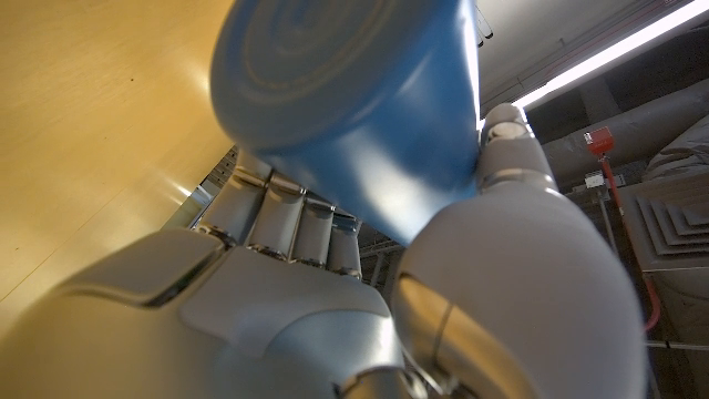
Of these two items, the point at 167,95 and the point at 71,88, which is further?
the point at 167,95

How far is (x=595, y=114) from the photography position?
10.242 ft

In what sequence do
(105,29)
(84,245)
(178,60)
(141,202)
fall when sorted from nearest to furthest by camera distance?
(105,29) < (178,60) < (84,245) < (141,202)

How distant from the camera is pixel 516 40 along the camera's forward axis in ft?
11.153

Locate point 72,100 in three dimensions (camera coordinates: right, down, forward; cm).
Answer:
(-26.0, -9.1, 23.1)

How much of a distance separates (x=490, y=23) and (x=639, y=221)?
311.9cm

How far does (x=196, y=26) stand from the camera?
0.326 meters

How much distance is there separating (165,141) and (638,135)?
10.179 feet

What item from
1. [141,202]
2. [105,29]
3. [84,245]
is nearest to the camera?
[105,29]

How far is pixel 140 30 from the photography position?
24.8 centimetres

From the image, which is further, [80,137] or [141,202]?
[141,202]

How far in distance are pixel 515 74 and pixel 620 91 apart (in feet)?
4.033

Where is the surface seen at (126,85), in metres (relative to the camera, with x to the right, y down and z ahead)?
(-0.257, -0.127, 0.282)

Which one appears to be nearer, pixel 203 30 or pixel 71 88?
pixel 71 88

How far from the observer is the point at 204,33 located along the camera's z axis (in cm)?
35.4

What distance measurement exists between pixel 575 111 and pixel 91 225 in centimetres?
478.6

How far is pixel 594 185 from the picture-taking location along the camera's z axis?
2159 mm

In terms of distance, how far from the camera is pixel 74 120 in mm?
248

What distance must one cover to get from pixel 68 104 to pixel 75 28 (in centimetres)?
7.5

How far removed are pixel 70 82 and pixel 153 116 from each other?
179mm

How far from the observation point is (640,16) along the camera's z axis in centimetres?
279.3

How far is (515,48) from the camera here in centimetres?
348.0

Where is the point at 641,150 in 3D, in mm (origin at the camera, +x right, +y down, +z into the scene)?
(2385, -418, 2005)
